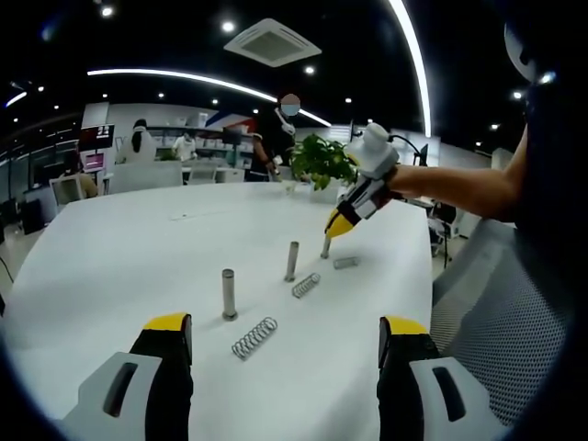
### Estimate the camera's range to the surface at (254, 254).
[A] 79 mm
[B] 163 mm
[C] 334 mm
[D] 686 mm
C

### What's the 3D distance the surface at (239, 68) to the surface at (143, 229)?
[A] 5600 mm
[B] 7927 mm
[C] 3956 mm
[D] 11221 mm
C

### Depth-wise, which is further back, the surface at (143, 229) or the surface at (200, 102)?
[A] the surface at (200, 102)
[B] the surface at (143, 229)
A

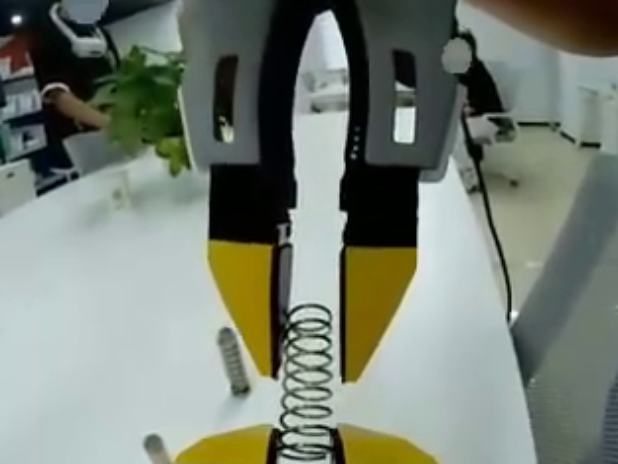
### Estimate the camera's range to the surface at (38, 224).
[A] 830 mm
[B] 2508 mm
[C] 1200 mm
[D] 1735 mm
A

### What's the 3D distance the surface at (534, 135) to the surface at (202, 459)?
[A] 9536 mm
[B] 5555 mm
B

### Depth-wise, which is further back, the surface at (411, 320) or the surface at (22, 147)?
[A] the surface at (22, 147)
[B] the surface at (411, 320)
A

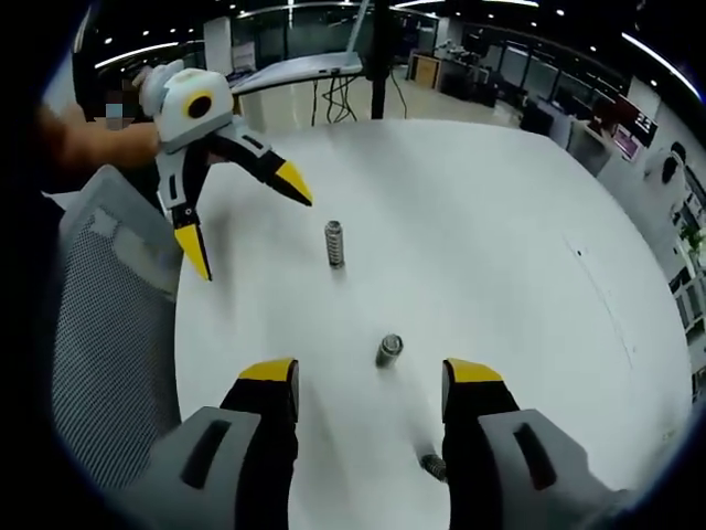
### Estimate the camera's range to the surface at (211, 381).
[A] 100 mm
[B] 164 mm
[C] 269 mm
[D] 441 mm
B

### What's the 3D distance the surface at (381, 202) to the surface at (275, 316)?
[A] 338 mm
[B] 68 mm
[C] 198 mm
[D] 116 mm
C

### Depth-wise, which is further back, the surface at (220, 326) or the surface at (381, 202)?
[A] the surface at (381, 202)
[B] the surface at (220, 326)
A

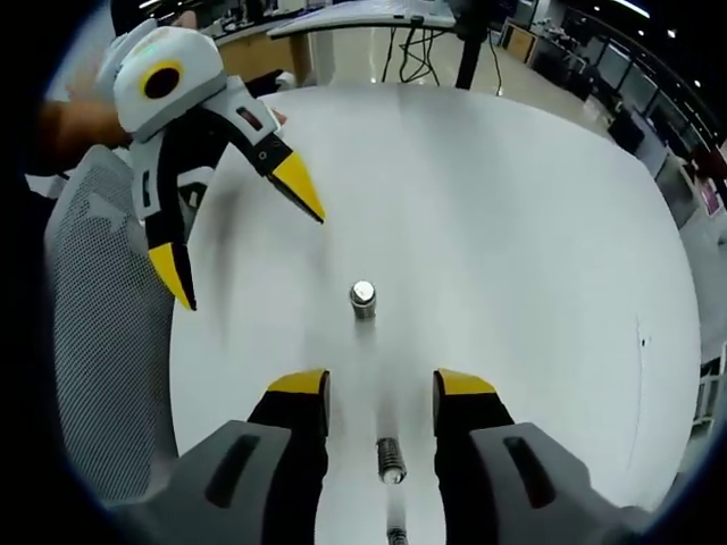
### Estimate the camera's range to the surface at (450, 380).
[A] 200 mm
[B] 93 mm
[C] 428 mm
B

### What's the 3D distance the surface at (259, 315) to the surface at (418, 165)?
[A] 961 mm
[B] 222 mm
[C] 462 mm
[D] 107 mm
B

### Depth-wise, which is further back, the surface at (418, 165) or the surface at (402, 418)?
[A] the surface at (402, 418)
[B] the surface at (418, 165)
B

